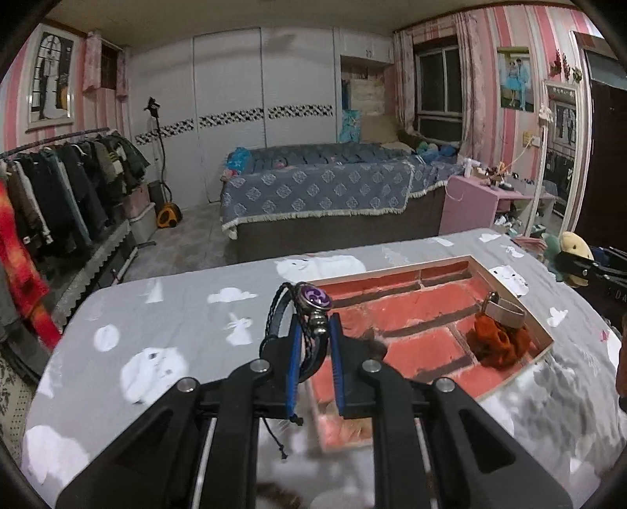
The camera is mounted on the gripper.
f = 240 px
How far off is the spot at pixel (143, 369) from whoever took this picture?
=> 0.24 meters
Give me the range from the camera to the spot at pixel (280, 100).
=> 2.74 meters
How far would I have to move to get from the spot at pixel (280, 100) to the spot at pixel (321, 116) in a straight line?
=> 0.62 meters
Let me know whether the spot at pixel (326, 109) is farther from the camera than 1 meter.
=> Yes
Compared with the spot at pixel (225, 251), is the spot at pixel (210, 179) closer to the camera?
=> No
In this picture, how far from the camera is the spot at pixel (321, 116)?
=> 2.99 meters
